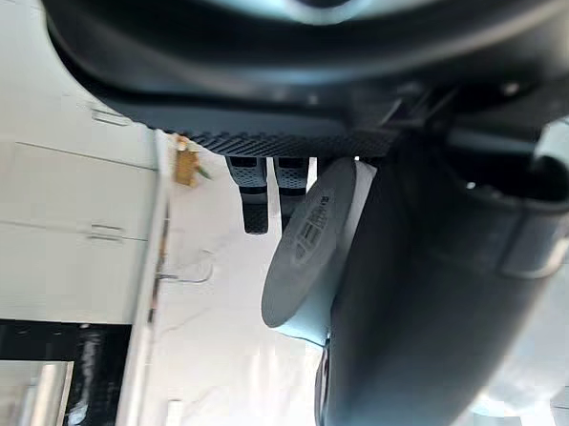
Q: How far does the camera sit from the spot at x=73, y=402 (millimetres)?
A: About 1151 millimetres
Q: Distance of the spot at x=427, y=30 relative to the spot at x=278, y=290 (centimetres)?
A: About 7.2 centimetres
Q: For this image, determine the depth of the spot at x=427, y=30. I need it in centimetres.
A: About 4.0 centimetres
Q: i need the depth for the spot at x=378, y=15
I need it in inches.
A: About 1.6 inches
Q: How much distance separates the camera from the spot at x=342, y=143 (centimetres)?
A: About 7.3 centimetres
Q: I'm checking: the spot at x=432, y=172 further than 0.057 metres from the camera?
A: No
